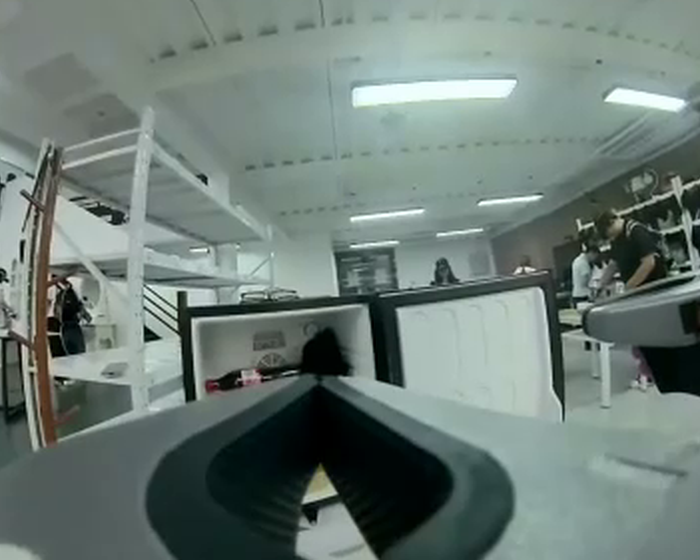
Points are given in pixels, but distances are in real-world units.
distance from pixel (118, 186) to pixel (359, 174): 3.20 metres.
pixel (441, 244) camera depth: 5.15 metres.
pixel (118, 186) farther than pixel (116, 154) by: 0.29 metres.
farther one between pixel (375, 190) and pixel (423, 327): Pixel (375, 190).
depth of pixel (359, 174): 3.93 metres.
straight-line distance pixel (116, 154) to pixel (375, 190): 4.00 metres.
